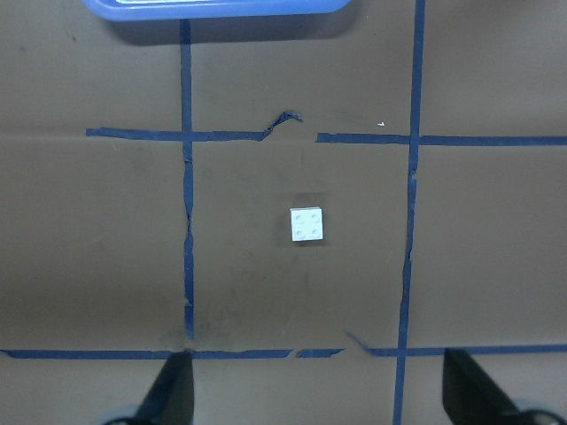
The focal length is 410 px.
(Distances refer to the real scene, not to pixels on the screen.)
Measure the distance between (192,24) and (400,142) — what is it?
0.794ft

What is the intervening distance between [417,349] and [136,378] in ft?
1.017

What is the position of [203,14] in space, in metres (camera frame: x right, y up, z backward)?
(-0.076, 0.183, -0.379)

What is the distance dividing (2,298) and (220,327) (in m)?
0.229

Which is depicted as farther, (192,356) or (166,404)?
(192,356)

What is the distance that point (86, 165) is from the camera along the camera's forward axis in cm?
41.9

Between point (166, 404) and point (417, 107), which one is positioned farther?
point (417, 107)

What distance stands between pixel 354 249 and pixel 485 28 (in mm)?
264

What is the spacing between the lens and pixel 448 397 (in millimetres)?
140

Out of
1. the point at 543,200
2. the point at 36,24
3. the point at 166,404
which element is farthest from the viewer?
the point at 543,200

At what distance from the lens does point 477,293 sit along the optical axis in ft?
1.491

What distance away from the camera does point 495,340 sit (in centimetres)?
46.2

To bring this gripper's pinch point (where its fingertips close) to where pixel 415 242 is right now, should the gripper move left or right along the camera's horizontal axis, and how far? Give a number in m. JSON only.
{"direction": "right", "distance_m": 0.129}

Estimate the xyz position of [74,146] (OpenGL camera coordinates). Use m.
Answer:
(-0.213, 0.067, -0.416)

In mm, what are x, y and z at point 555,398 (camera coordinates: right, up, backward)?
(313, -217, -475)

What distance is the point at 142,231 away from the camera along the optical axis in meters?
0.429

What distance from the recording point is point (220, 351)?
17.64 inches

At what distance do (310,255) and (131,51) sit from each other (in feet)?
0.901

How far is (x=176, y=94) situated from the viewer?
41.5cm

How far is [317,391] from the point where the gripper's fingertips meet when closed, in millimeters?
332

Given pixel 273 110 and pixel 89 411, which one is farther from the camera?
pixel 89 411

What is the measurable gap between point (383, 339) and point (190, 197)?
0.855 ft

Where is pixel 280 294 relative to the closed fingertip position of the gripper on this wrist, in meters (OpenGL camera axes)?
(-0.017, -0.031, -0.284)

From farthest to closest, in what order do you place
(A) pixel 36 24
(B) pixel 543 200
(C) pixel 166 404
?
(B) pixel 543 200 → (A) pixel 36 24 → (C) pixel 166 404

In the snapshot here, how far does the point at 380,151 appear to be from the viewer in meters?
0.431

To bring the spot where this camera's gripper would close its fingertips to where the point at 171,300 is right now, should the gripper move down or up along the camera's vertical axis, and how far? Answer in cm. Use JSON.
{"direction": "down", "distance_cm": 3.6}

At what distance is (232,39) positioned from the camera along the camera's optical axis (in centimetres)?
41.1
